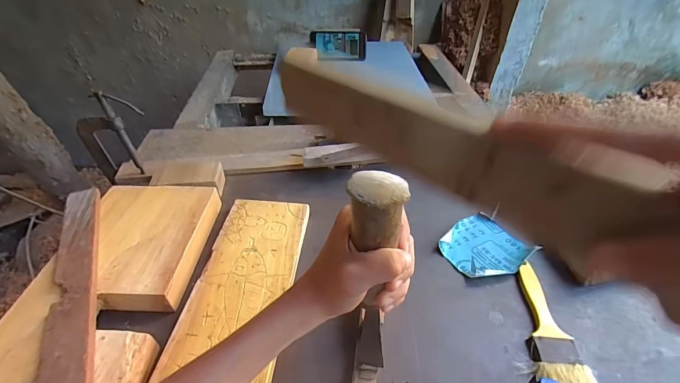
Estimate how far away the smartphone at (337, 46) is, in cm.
98.3
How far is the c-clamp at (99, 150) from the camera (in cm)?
54.2
